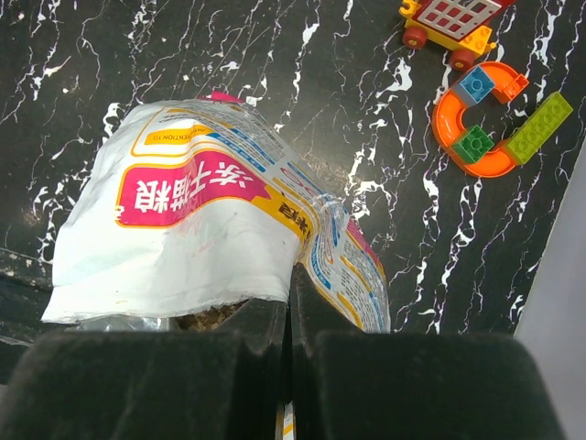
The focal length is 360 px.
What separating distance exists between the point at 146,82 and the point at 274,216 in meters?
0.351

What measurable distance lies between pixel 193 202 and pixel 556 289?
50.0 cm

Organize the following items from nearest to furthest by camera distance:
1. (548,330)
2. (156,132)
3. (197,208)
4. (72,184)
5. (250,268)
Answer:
1. (250,268)
2. (197,208)
3. (156,132)
4. (72,184)
5. (548,330)

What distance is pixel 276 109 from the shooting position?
427 millimetres

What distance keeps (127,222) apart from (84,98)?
0.325 m

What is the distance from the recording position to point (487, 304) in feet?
1.540

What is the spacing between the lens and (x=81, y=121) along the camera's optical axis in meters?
0.408

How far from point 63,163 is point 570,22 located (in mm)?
647

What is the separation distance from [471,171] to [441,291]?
156 mm

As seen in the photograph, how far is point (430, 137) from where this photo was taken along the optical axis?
0.447m

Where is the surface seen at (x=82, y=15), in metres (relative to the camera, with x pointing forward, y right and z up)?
(0.400, -0.238, 0.235)

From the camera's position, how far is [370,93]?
0.436m

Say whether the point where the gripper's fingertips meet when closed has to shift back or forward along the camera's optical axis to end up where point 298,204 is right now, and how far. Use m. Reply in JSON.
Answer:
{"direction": "forward", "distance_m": 0.024}

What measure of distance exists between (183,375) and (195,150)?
15.1 cm

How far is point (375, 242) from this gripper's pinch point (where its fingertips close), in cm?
31.8

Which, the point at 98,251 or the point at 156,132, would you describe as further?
the point at 156,132

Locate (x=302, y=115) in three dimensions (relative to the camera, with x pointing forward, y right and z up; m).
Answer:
(0.431, 0.011, 0.130)

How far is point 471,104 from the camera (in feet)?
1.379

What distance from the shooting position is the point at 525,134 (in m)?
0.433

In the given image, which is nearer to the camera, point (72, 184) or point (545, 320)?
point (72, 184)

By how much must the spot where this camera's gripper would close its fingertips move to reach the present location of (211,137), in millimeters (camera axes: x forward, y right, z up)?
(27, -39, 62)

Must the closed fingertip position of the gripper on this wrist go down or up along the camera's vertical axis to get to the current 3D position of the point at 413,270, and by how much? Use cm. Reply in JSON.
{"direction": "down", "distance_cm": 4.0}

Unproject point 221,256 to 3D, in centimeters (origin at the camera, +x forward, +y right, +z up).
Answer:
(13.3, -2.7, -1.2)

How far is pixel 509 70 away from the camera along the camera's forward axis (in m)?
0.435

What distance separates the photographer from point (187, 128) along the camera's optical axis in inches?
7.15

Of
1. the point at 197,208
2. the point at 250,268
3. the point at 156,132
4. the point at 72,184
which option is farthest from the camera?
the point at 72,184
